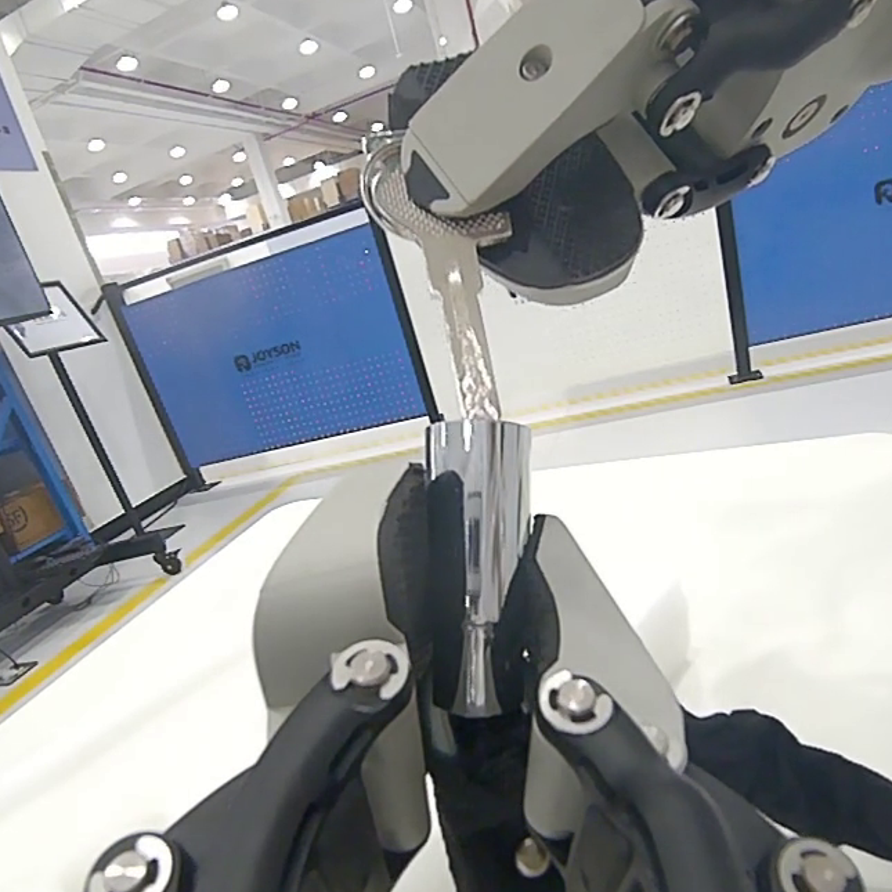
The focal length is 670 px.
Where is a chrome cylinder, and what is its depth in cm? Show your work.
Pixel: (480, 463)
Edge pixels: (477, 419), (482, 716)
Apparent size = √((482 - 477)² + (716 - 419)²) = 297 px
True size ≈ 5.2 cm
Depth = focal length · true size / apparent size = 670 · 5.2 / 297 = 11.7 cm
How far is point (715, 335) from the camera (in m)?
2.849
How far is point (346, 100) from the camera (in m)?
5.283
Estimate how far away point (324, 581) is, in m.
0.105
